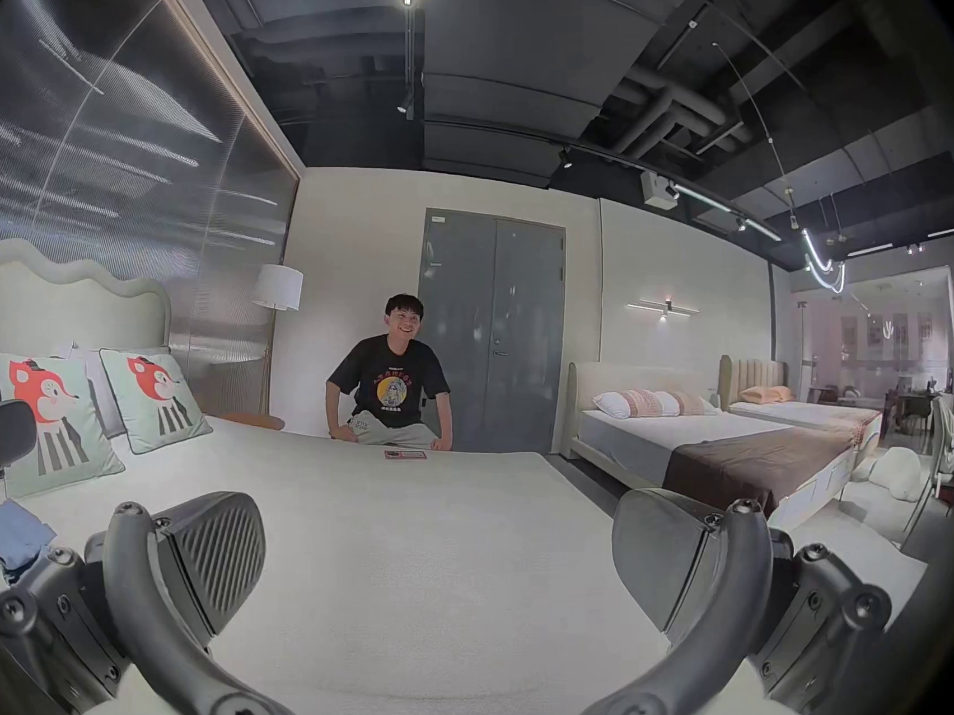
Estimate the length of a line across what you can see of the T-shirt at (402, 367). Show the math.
Physical size ≈ 50.7 cm
Edge pixels: (361, 410), (425, 344)
Size in the image = √((425 − 361)² + (410 − 344)²) = 92 px
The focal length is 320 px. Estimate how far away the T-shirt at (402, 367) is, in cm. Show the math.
Distance = focal length × physical size ÷ size in the image = 320 × 50.7 ÷ 92 = 176.3 cm
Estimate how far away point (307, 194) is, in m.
2.883
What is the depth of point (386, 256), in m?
2.914
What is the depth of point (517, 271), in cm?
300.8
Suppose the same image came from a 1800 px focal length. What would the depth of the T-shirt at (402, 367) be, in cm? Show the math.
Distance = focal length × physical size ÷ size in the image = 1800 × 50.7 ÷ 92 = 992.0 cm
